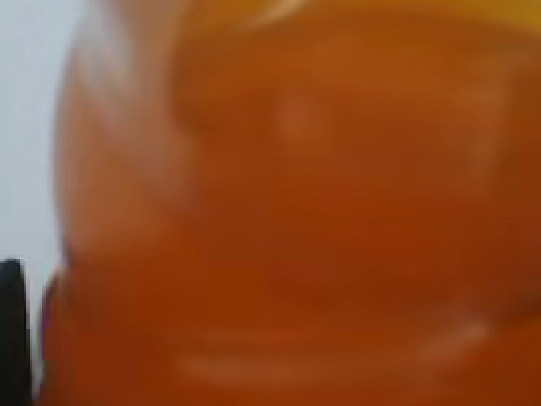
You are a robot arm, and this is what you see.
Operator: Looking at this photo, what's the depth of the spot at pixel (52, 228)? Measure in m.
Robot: That's 0.190 m.
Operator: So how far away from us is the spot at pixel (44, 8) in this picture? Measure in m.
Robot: The spot at pixel (44, 8) sits about 0.244 m away.
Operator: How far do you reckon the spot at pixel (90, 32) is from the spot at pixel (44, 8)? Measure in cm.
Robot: About 1.9 cm.
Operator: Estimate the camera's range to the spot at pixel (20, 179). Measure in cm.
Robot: It's about 19.8 cm away.
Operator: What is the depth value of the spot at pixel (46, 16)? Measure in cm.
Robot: About 24.1 cm from the camera.
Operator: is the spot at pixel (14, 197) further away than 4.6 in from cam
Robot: Yep
